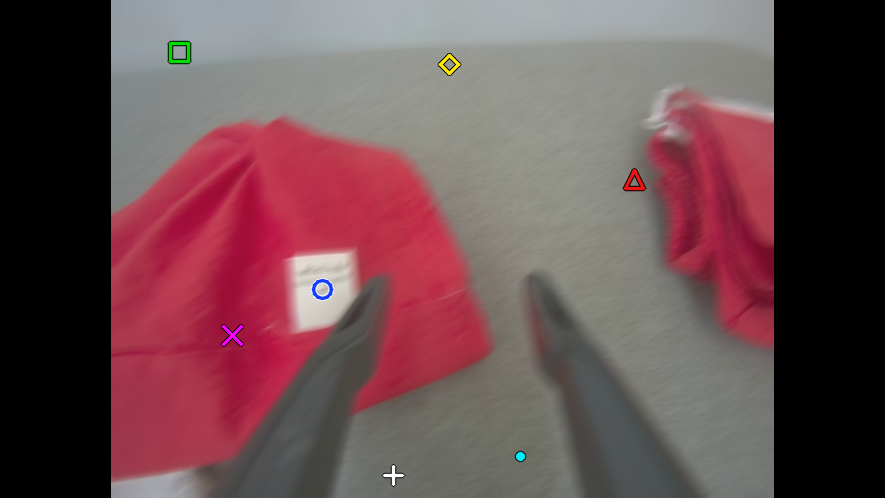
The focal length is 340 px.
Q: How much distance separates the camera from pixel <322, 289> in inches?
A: 5.9 inches
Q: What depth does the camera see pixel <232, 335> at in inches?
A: 5.7 inches
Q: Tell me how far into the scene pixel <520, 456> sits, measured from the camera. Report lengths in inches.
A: 5.7 inches
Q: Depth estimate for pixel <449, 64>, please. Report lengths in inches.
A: 12.2 inches
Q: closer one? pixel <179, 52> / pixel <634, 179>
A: Pixel <634, 179>
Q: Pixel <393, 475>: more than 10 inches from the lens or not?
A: Nope
